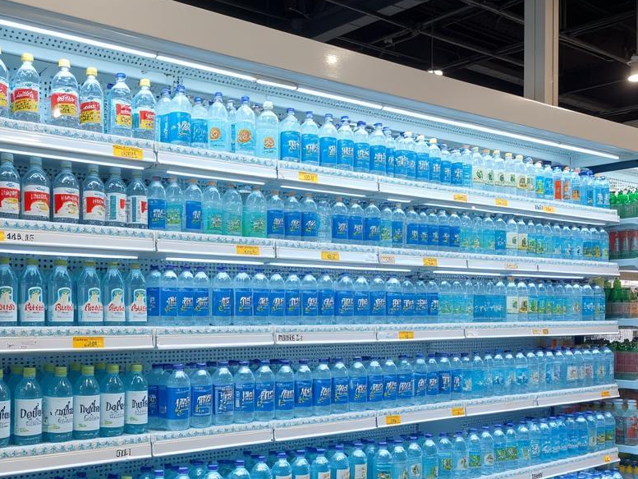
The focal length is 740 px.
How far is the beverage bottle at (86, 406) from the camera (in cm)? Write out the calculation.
Endpoints: (86, 365), (86, 439)
True span: about 27.6 cm
Span in pixels = 439 - 365 = 74 px
Distance from the camera = focal length * true span / span in pixels = 740 * 27.6 / 74 = 276.0 cm
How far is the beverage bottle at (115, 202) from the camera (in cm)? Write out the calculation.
Endpoints: (115, 171), (118, 226)
True span: about 21.2 cm
Span in pixels = sqrt((118 - 115)^2 + (226 - 171)^2) = 55 px
Distance from the camera = focal length * true span / span in pixels = 740 * 21.2 / 55 = 285.2 cm
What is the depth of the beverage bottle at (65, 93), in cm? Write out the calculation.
Endpoints: (63, 58), (63, 126)
True span: about 25.2 cm
Span in pixels = 126 - 58 = 68 px
Distance from the camera = focal length * true span / span in pixels = 740 * 25.2 / 68 = 274.2 cm
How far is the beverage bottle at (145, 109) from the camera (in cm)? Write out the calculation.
Endpoints: (145, 77), (143, 139)
True span: about 24.4 cm
Span in pixels = sqrt((145 - 143)^2 + (139 - 77)^2) = 62 px
Distance from the camera = focal length * true span / span in pixels = 740 * 24.4 / 62 = 291.2 cm
